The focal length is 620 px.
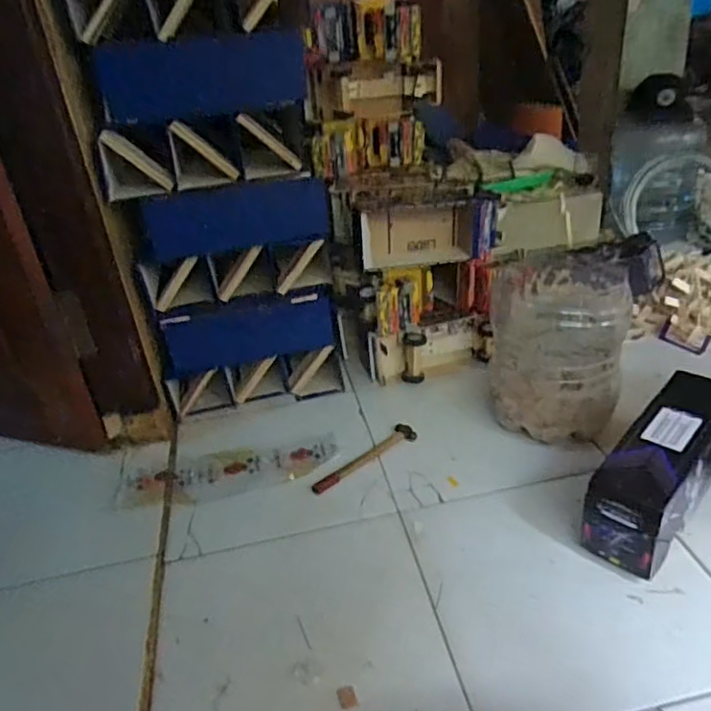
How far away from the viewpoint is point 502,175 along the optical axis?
1.847 meters

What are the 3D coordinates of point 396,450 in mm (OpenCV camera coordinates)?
(77, 181, 1166)

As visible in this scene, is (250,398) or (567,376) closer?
(567,376)

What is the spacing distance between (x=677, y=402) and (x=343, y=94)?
38.00 inches

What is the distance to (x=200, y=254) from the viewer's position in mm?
1182

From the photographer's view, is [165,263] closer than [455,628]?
No

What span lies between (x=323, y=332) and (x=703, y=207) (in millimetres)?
1274

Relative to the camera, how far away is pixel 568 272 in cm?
119.1

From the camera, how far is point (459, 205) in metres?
1.265

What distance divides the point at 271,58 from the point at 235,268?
0.387 m

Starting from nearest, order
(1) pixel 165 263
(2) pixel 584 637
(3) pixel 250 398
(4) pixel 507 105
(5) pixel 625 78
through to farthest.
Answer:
(2) pixel 584 637 < (1) pixel 165 263 < (3) pixel 250 398 < (5) pixel 625 78 < (4) pixel 507 105

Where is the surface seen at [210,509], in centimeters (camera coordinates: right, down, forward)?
(-25.4, 27.0, 107.9)

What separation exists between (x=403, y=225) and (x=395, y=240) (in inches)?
1.38

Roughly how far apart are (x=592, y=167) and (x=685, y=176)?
0.885 ft

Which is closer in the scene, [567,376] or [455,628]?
[455,628]

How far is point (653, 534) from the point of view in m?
0.814

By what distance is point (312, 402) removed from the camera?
1341mm

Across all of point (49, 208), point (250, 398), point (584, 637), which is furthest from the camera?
point (250, 398)

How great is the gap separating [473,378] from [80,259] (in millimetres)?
812

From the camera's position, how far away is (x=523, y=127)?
8.036 ft

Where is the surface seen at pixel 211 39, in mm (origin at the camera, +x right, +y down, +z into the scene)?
(-237, -519, 1012)

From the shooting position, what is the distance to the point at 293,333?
1.326 m

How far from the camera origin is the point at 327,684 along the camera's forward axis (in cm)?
78.7
